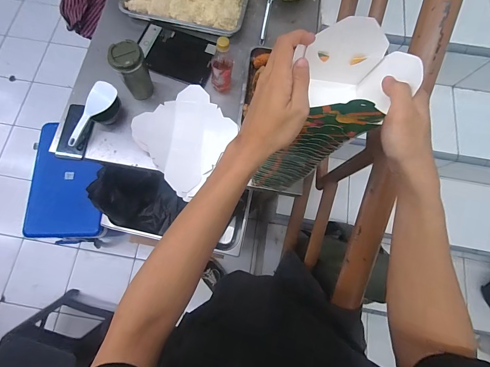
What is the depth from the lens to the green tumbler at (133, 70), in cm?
75.3
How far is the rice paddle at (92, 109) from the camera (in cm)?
75.2
